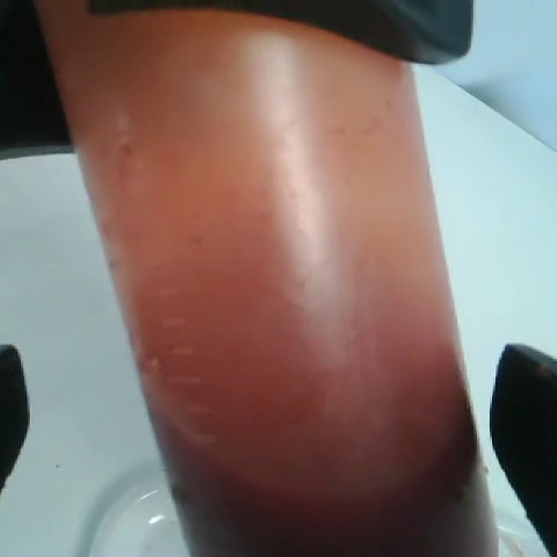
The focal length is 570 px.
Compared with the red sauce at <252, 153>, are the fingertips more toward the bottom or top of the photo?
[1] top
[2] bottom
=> 2
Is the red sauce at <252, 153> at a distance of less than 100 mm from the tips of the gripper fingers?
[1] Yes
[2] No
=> 1
